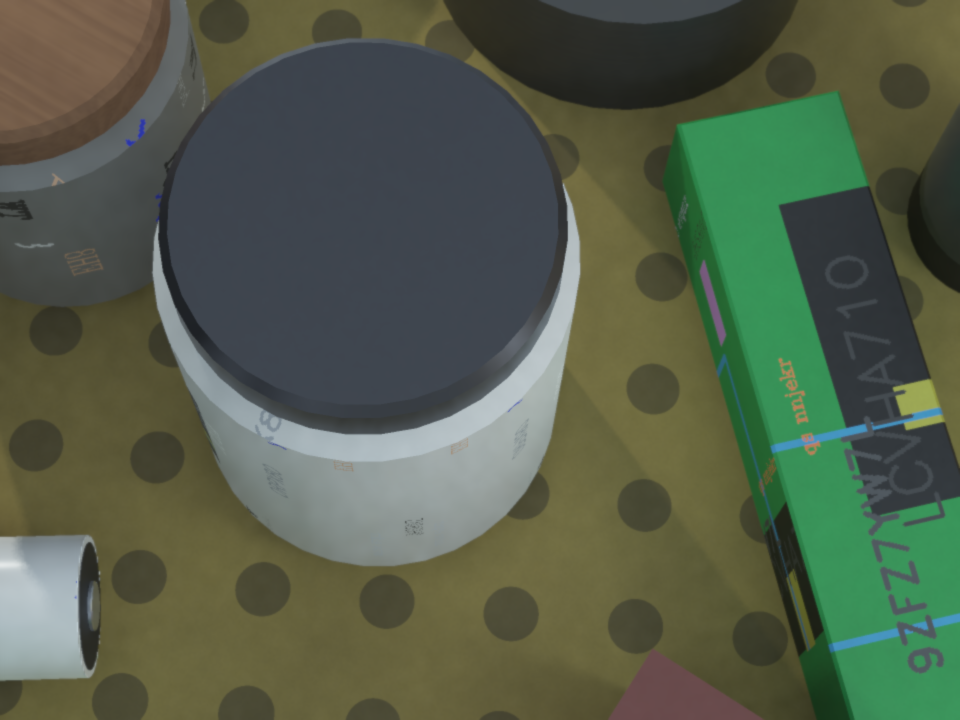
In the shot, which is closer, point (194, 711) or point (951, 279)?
point (194, 711)

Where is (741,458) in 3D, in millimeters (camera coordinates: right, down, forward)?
(65, 24, 503)

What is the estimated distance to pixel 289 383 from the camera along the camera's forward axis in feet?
1.252

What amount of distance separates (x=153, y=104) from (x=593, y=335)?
13.2cm

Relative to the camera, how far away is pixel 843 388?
18.56 inches

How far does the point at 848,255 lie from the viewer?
1.581 feet

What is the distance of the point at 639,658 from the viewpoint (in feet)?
1.598

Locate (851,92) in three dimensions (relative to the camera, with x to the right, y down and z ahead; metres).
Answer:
(0.098, -0.070, 0.535)

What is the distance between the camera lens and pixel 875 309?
478 mm

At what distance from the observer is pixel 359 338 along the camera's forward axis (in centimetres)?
38.5

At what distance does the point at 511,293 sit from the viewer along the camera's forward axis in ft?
1.273

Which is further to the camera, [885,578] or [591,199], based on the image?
[591,199]

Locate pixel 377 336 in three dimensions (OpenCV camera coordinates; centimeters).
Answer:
(-1.9, -0.4, 38.5)

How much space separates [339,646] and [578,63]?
6.16 inches

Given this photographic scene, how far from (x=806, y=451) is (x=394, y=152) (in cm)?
13.0

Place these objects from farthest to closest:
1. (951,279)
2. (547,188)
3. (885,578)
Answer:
1. (951,279)
2. (885,578)
3. (547,188)

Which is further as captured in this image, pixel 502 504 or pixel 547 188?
pixel 502 504

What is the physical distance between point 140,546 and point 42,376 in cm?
5.1

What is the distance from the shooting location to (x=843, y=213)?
48.5 centimetres

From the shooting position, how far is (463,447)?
0.406 metres

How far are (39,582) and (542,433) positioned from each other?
4.65 inches

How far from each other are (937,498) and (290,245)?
0.549 feet

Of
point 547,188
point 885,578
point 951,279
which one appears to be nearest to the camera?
point 547,188
